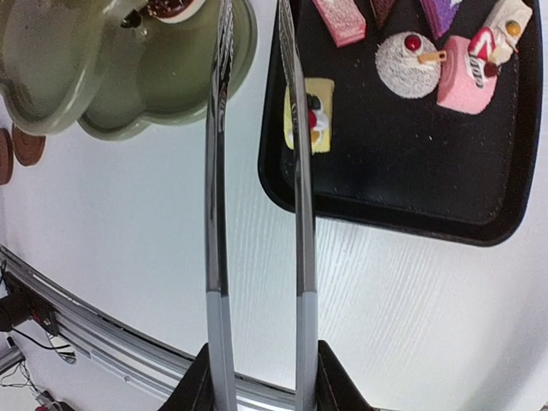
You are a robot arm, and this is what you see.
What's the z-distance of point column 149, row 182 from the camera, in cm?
I'd estimate 30.7 centimetres.
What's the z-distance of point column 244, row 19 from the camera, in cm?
I'd estimate 22.8 centimetres.
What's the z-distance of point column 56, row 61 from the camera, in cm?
I'd estimate 15.8 centimetres.
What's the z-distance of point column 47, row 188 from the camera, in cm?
I'd estimate 36.6 centimetres.
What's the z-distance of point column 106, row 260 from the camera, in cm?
I'd estimate 35.3 centimetres.
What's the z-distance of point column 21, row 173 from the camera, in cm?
I'd estimate 38.4 centimetres.
